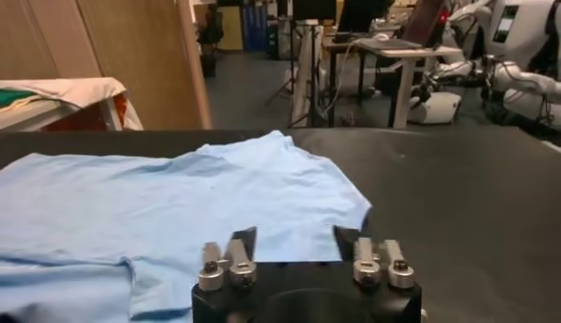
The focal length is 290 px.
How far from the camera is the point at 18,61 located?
5.941 feet

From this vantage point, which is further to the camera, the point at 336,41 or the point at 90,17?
the point at 336,41

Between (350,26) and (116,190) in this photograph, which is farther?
(350,26)

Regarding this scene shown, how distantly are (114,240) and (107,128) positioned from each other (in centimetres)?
106.0

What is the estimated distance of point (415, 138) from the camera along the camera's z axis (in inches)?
20.02

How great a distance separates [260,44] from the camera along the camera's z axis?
6112 mm

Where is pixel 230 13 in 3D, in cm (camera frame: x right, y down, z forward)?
(-107.1, -313.3, 589.4)

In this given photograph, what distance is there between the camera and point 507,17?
1378mm

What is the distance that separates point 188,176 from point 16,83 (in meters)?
0.87

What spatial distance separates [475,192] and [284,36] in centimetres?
565.7

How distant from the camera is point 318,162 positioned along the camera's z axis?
17.14 inches

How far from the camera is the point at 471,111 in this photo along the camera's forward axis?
2917 millimetres

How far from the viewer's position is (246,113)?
3.16m

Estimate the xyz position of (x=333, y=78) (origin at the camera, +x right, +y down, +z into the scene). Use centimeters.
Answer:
(38.0, -64.9, 213.4)

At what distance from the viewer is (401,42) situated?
1572 millimetres

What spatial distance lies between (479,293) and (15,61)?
2540 millimetres

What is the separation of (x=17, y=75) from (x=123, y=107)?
125.6 cm

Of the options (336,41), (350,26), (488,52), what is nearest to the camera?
(488,52)

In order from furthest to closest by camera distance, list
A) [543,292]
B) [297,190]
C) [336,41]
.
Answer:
[336,41], [297,190], [543,292]

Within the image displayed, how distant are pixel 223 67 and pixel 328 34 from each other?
131.30 inches

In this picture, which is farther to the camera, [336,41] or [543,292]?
[336,41]

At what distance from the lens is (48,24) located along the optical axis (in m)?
1.71

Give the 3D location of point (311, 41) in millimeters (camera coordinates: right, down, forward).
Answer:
(218, -919, 2125)
